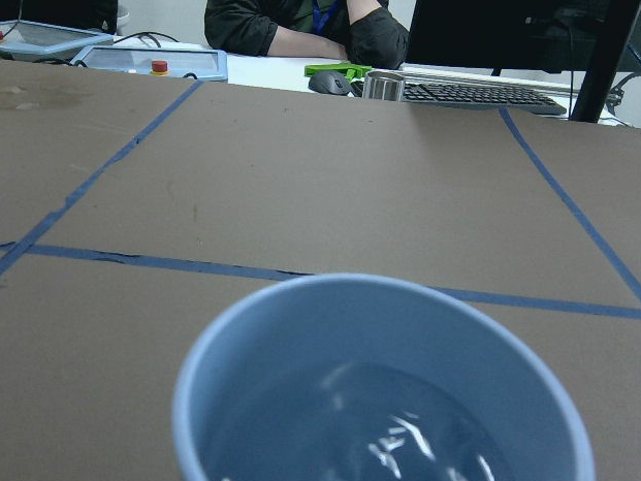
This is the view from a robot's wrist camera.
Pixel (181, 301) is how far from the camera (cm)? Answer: Pixel (181, 301) sits about 26.9 cm away.
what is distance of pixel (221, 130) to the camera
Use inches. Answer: Roughly 19.5 in.
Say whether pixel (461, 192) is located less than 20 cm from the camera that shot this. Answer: no
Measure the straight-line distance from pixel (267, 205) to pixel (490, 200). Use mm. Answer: 194 mm
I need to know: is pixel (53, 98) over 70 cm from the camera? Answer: no
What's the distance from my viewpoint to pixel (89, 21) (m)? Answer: Estimated at 1.551 m.
